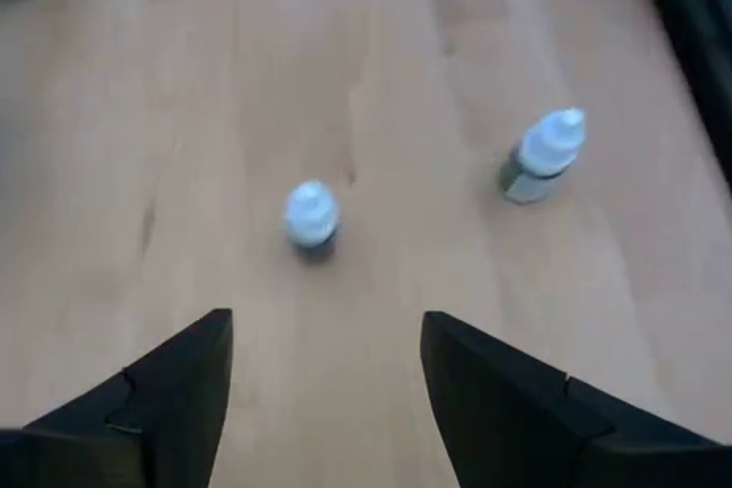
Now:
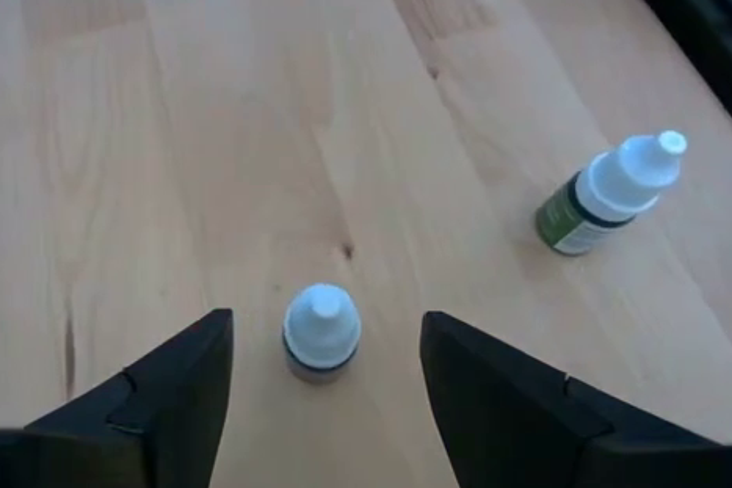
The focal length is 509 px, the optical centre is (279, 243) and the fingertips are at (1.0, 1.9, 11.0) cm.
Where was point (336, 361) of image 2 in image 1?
[321, 239]
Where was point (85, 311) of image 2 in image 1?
[161, 203]
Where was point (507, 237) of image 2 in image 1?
[472, 185]
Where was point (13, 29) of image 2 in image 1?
out of view
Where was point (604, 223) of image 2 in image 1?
[536, 177]
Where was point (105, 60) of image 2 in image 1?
[200, 14]
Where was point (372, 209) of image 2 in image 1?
[375, 151]
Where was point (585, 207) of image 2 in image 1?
[522, 164]
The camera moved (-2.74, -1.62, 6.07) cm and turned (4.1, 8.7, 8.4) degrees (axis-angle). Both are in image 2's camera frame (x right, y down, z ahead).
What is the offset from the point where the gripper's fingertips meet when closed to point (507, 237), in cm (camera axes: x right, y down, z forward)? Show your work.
In image 1: (472, 185)
Lens distortion: small
With the camera's turn undone = (472, 185) rotated by (-4.1, -8.7, -8.4) degrees = (380, 203)
Shift in x = 380 - 507 = -127 px
Pixels from centre = 380 - 279 = 101 px
Depth = (focal length × move right - pixels from centre × move ahead) / shift = (509 × (-2.74) - 101 × 6.07) / (-127) = (-1394.66 - 613.07) / (-127) = -2007.73 / (-127) = 15.8 cm
Right of the camera = (x - centre x) × depth / focal length = (507 - 279) × 15.8 / 509 = 7.1 cm
Down from the camera = (y - centre y) × depth / focal length = (237 - 243) × 15.8 / 509 = -0.2 cm
From the fingertips = (right, down, depth) - fingertips = (7.1, -0.2, 15.8) - (1.0, 1.9, 11.0) = (6.1, -2.1, 4.8) cm
Between the fingers? no
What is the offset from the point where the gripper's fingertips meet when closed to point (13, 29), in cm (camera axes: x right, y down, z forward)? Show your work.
In image 1: out of view, so can't triangulate
Estimated depth ≈ 19.6 cm
Right of the camera ≈ -10.4 cm
Down from the camera ≈ -8.4 cm
From the fingertips = (right, down, depth) - fingertips = (-10.4, -8.4, 19.6) - (1.0, 1.9, 11.0) = (-11.4, -10.3, 8.6) cm
Between the fingers? no
